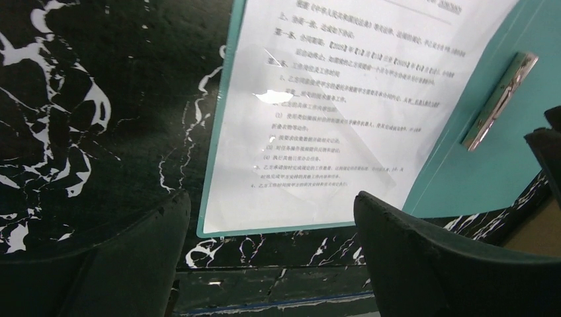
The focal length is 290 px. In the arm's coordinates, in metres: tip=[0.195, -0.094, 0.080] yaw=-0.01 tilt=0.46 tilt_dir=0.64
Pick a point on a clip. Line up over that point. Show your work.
Clip: pixel (501, 99)
Spot straight below the gripper: (237, 137)
Offset right in the image: about 0.258 m
Offset up in the image: about -0.004 m
Image right, in the arm's axes = (cos(yaw), sin(yaw)) = (cos(-0.01), sin(-0.01)) = (1.000, -0.010)
Image up, in the arm's axes = (-sin(yaw), cos(yaw)) = (0.010, 1.000)
Move = offset right * image right + offset up * image up = 0.258 * (1.000, -0.010) + (-0.004) * (0.010, 1.000) = (0.258, -0.007) m
Goal = tip + move = (0.195, -0.094) + (0.258, -0.007) = (0.453, -0.101) m
Length of the move = sqrt(0.258^2 + (-0.007)^2) = 0.258 m
Lined up before the move (within 0.02 m)? 0.258 >= 0.02, so no
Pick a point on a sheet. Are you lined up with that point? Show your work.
Sheet: pixel (331, 112)
Spot straight below the gripper: (237, 137)
Offset right in the image: about 0.075 m
Offset up in the image: about 0.007 m
Image right, in the arm's axes = (cos(yaw), sin(yaw)) = (cos(-0.01), sin(-0.01)) = (1.000, -0.010)
Image up, in the arm's axes = (-sin(yaw), cos(yaw)) = (0.010, 1.000)
Move = offset right * image right + offset up * image up = 0.075 * (1.000, -0.010) + 0.007 * (0.010, 1.000) = (0.075, 0.006) m
Goal = tip + move = (0.195, -0.094) + (0.075, 0.006) = (0.270, -0.088) m
Length of the move = sqrt(0.075^2 + 0.006^2) = 0.075 m
Lined up (within 0.02 m)? 0.075 >= 0.02, so no
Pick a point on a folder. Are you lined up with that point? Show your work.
Folder: pixel (503, 159)
Spot straight below the gripper: (237, 137)
Offset right in the image: about 0.338 m
Offset up in the image: about -0.099 m
Image right, in the arm's axes = (cos(yaw), sin(yaw)) = (cos(-0.01), sin(-0.01)) = (1.000, -0.010)
Image up, in the arm's axes = (-sin(yaw), cos(yaw)) = (0.010, 1.000)
Move = offset right * image right + offset up * image up = 0.338 * (1.000, -0.010) + (-0.099) * (0.010, 1.000) = (0.337, -0.102) m
Goal = tip + move = (0.195, -0.094) + (0.337, -0.102) = (0.532, -0.196) m
Length of the move = sqrt(0.337^2 + (-0.102)^2) = 0.352 m
Lined up (within 0.02 m)? 0.352 >= 0.02, so no
